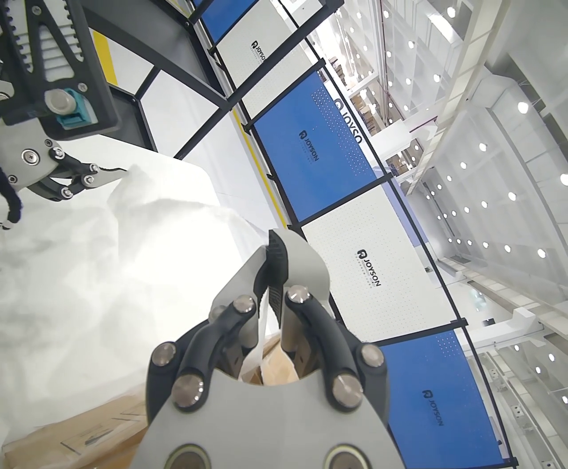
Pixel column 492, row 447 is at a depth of 5.1 ft.
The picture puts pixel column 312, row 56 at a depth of 7.6 ft.
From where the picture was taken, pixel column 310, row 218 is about 7.7 ft away.
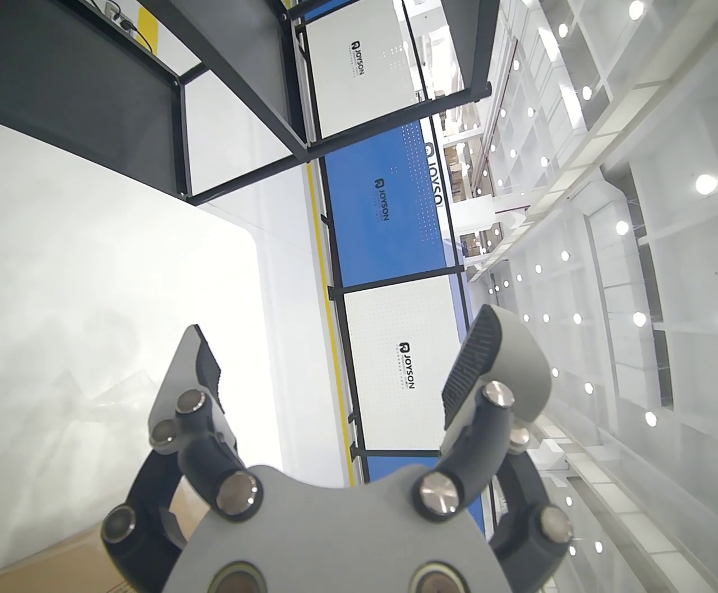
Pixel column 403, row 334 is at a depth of 7.4 ft.
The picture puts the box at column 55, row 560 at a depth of 0.7 ft.
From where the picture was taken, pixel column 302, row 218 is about 7.1 ft away.
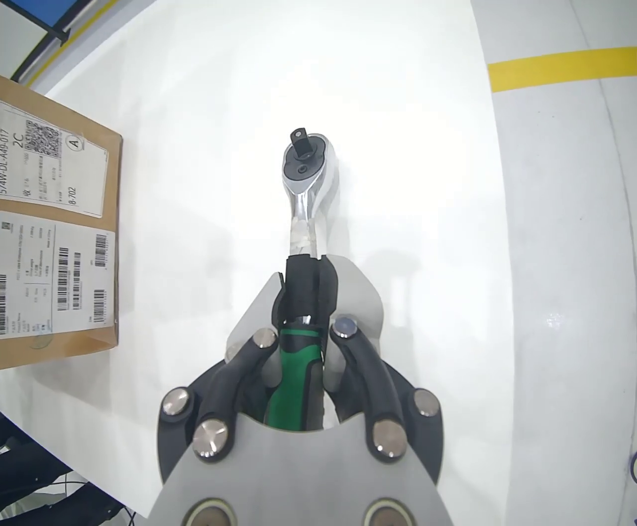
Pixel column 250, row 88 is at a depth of 0.7 ft.
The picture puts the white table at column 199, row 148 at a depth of 0.7 ft.
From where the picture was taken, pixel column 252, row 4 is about 0.7 ft away.
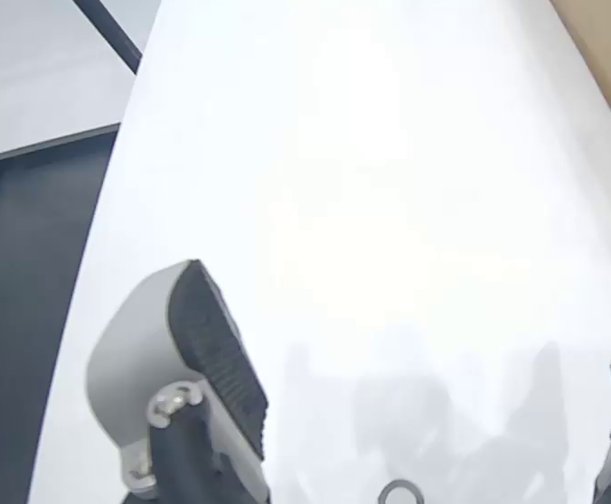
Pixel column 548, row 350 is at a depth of 0.5 ft.
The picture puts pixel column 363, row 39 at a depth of 1.0 ft.
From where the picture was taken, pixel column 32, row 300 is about 2.2 ft away.
